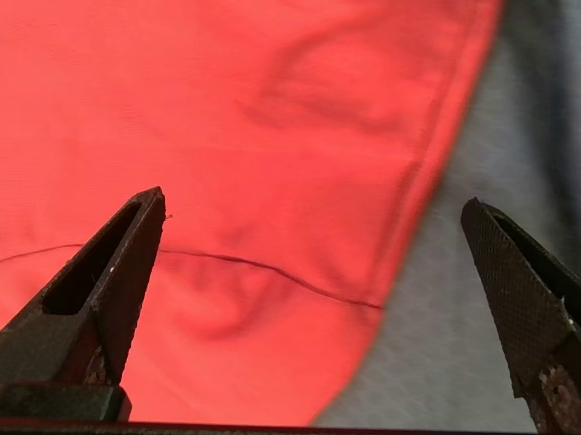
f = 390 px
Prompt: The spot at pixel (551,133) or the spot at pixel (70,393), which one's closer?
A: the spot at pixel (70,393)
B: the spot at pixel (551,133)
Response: A

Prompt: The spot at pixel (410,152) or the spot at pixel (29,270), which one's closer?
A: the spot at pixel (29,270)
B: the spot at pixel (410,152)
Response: B

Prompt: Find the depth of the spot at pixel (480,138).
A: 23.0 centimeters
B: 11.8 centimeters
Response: B

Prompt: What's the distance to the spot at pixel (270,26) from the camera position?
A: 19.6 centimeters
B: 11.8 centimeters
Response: B

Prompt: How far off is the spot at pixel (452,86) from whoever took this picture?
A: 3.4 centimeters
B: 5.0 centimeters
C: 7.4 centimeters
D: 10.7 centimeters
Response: D

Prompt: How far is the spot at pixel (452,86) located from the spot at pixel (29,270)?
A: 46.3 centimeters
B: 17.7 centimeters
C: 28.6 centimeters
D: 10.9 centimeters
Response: B

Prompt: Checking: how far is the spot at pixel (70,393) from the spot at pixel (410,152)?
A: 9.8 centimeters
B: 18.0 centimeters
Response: A

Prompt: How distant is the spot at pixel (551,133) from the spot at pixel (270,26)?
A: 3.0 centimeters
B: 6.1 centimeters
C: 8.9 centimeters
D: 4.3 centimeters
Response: C

